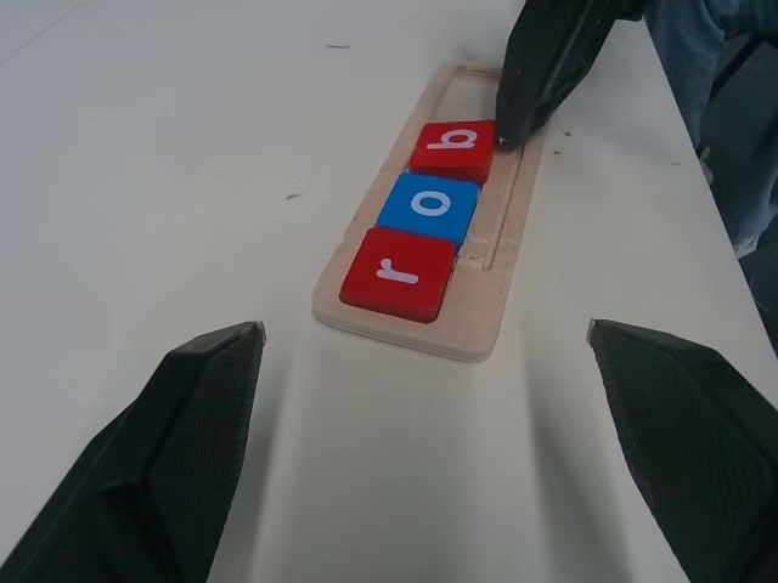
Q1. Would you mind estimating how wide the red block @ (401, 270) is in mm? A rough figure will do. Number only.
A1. 30

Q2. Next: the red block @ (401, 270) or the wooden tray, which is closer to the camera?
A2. red block

